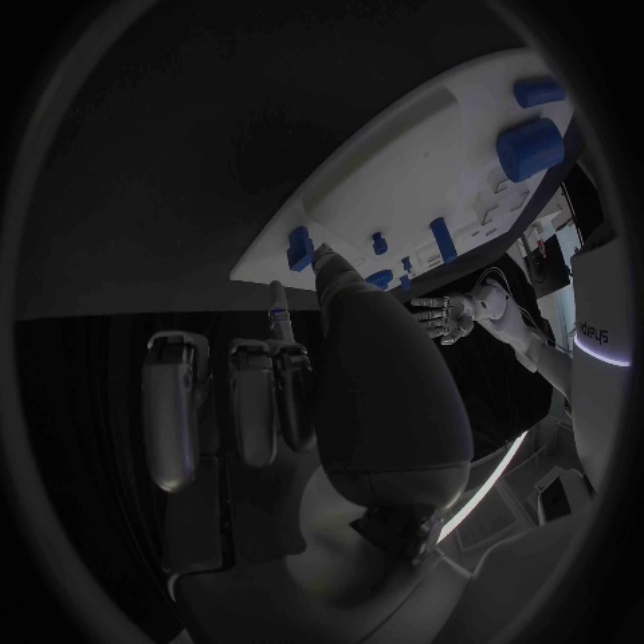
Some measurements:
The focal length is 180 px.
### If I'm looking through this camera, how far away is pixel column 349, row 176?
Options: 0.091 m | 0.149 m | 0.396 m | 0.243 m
0.091 m

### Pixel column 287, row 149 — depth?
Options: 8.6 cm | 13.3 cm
8.6 cm

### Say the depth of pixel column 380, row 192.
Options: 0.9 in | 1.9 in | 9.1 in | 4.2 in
4.2 in

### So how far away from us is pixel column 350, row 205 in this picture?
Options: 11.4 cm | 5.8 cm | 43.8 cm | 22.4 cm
11.4 cm

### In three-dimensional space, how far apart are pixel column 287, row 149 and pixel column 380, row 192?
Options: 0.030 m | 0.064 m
0.064 m

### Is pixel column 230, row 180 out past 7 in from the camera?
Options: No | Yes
No

